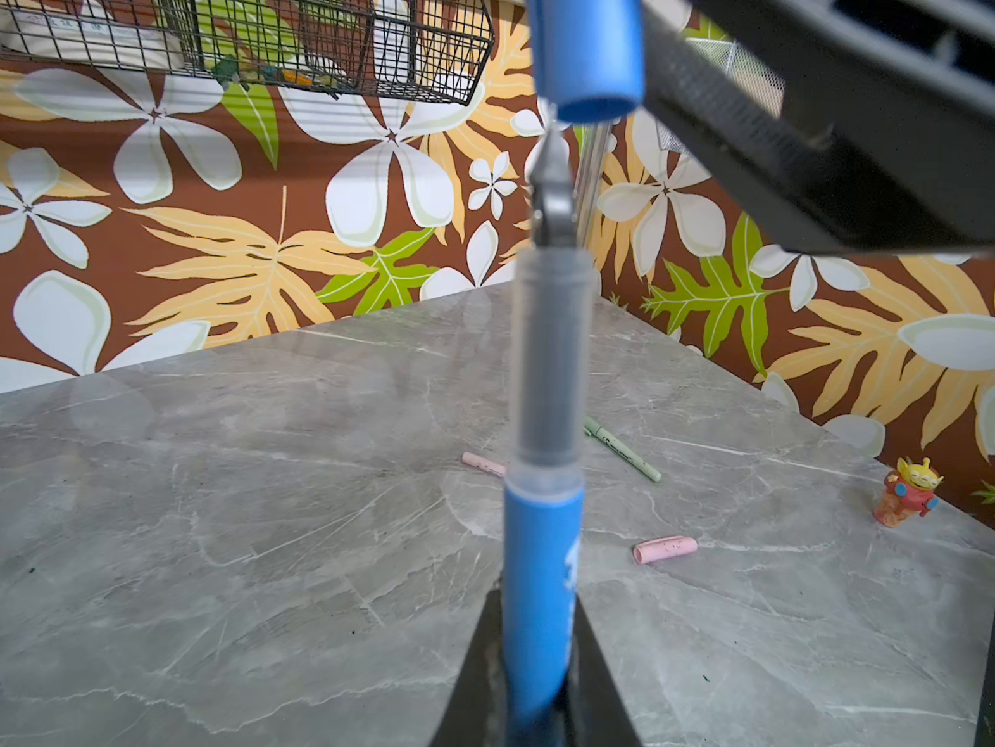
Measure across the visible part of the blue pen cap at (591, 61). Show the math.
Real span ≈ 1.4 cm
Edges: (533, 61), (643, 61)
Apparent span = 643 − 533 = 110 px
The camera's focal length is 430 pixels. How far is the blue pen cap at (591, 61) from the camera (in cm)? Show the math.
Depth = focal length × real span / apparent span = 430 × 1.4 / 110 = 5.5 cm
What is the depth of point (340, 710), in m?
0.26
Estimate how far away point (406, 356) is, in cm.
55.4
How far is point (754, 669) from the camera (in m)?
0.31
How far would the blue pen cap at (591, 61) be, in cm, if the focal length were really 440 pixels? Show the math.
Depth = focal length × real span / apparent span = 440 × 1.4 / 110 = 5.6 cm
